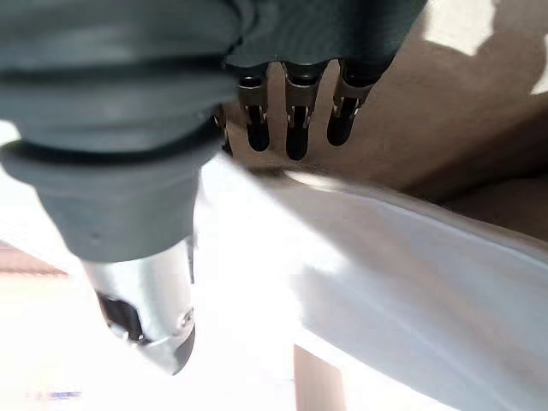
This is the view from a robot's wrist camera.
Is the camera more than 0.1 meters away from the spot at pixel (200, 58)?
No.
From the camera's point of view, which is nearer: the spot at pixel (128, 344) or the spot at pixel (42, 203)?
The spot at pixel (42, 203).
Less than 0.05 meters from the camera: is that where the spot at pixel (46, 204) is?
No.
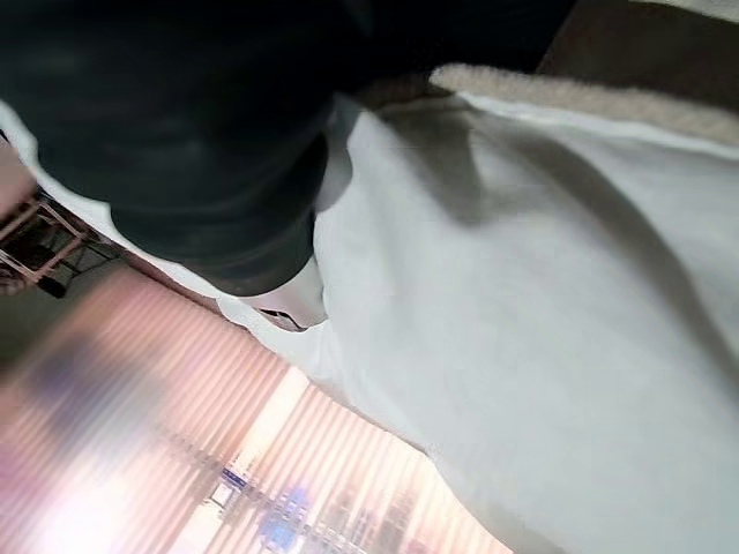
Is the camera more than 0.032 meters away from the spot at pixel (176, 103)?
Yes.
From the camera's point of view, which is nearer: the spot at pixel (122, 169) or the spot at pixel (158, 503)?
The spot at pixel (122, 169).
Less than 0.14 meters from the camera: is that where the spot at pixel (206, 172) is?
Yes.
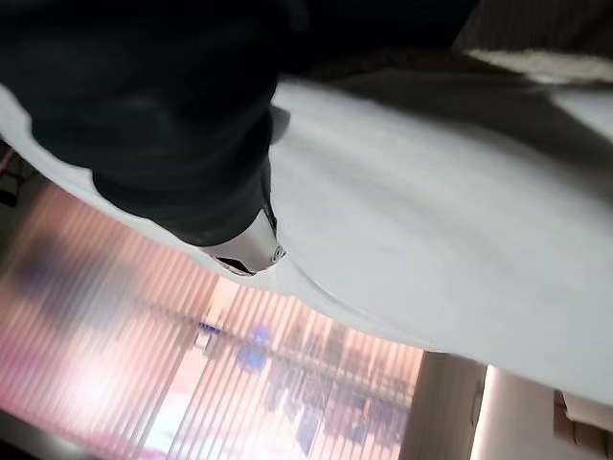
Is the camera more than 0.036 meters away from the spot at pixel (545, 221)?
Yes.
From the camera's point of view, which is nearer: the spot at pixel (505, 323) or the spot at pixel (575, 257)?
The spot at pixel (575, 257).
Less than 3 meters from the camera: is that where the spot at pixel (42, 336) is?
Yes.
